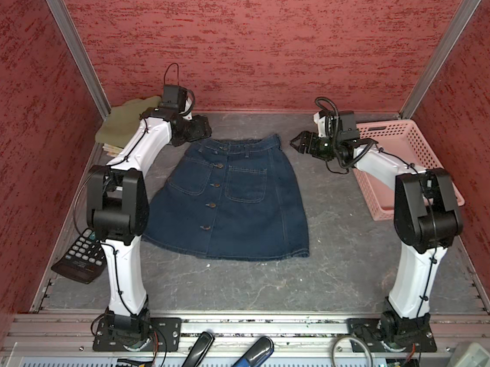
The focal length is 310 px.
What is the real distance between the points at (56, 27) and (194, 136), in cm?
54.9
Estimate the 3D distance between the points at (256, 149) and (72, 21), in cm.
72.0
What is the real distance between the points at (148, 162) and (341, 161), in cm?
43.8
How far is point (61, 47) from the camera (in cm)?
98.3
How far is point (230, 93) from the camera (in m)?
1.197
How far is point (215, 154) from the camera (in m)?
1.099
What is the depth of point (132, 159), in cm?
57.9
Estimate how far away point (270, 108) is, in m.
1.268
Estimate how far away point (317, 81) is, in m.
1.161
